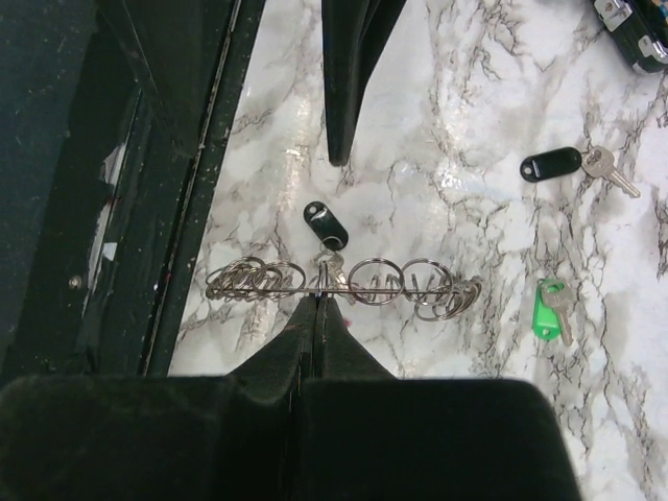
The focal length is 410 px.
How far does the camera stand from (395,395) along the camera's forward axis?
3.3 cm

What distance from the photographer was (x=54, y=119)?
1.240 feet

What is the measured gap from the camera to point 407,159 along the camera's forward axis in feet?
1.142

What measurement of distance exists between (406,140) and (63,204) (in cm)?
31.6

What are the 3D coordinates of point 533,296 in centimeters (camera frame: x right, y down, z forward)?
(16.1, 3.6, 33.3)

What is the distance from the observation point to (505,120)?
1.121 ft

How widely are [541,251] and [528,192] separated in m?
0.049

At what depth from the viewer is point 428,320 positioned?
340 mm

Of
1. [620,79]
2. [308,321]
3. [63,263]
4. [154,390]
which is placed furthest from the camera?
[63,263]

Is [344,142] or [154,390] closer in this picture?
[154,390]

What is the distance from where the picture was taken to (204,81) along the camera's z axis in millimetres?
370

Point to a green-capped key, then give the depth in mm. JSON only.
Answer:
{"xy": [546, 311], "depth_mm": 330}

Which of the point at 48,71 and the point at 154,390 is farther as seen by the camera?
the point at 48,71

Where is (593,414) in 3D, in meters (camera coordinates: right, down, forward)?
(0.206, 0.130, 0.325)

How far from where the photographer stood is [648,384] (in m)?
0.322

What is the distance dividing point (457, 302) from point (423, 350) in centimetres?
4.9

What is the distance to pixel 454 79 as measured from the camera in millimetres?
347

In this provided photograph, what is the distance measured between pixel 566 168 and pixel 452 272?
0.412ft

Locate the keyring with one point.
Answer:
[325,291]
